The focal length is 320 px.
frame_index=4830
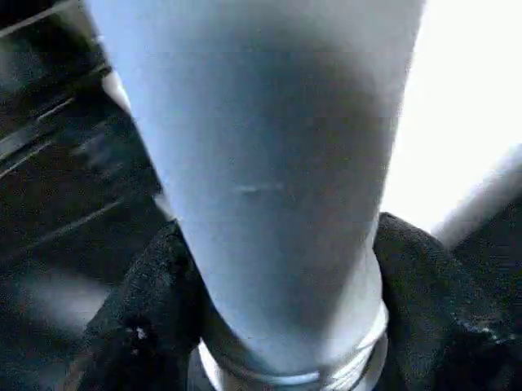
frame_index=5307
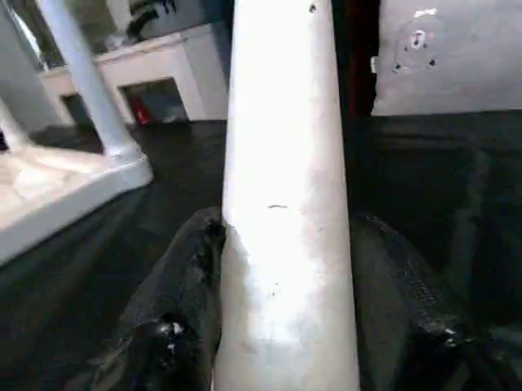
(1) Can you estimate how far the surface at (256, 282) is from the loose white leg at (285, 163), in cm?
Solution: 3.5 cm
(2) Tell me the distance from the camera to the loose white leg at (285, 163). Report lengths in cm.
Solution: 9.7 cm
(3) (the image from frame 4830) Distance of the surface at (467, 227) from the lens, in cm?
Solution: 17.2 cm
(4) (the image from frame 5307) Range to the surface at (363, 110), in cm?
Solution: 73.1 cm
